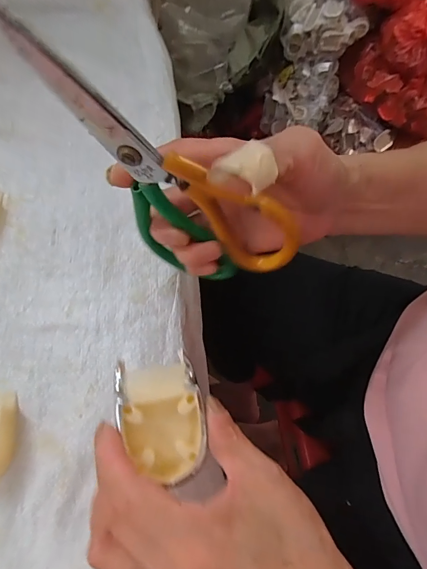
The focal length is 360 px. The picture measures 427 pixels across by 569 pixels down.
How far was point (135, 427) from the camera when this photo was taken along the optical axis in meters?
0.185

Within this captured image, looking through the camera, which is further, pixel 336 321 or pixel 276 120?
pixel 276 120

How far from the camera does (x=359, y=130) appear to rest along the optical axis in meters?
0.971

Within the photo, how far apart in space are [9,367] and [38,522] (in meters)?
0.108

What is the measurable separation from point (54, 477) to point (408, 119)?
3.491ft

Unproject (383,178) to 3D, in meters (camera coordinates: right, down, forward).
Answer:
(0.110, -0.068, 0.237)

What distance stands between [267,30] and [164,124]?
796 millimetres

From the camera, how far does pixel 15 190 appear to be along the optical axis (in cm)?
31.2

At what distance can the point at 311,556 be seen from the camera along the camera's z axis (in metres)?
0.155

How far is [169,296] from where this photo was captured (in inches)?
11.02

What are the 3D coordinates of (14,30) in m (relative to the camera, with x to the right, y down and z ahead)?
(-0.071, -0.090, 0.133)

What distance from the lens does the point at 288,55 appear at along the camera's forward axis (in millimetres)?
951

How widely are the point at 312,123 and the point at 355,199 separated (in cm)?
88.2

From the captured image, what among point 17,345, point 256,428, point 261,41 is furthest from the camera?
point 261,41

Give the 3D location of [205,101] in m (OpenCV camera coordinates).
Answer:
(-0.021, -0.452, 0.922)

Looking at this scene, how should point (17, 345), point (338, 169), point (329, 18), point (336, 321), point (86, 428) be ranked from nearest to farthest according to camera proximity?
point (338, 169) < point (86, 428) < point (17, 345) < point (336, 321) < point (329, 18)

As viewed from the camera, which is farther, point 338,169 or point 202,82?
point 202,82

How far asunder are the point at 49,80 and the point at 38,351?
189 mm

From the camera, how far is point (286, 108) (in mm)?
966

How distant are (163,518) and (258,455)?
5.6cm

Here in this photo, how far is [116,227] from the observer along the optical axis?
298 mm

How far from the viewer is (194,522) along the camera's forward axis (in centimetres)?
14.6

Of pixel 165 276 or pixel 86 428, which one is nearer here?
pixel 86 428
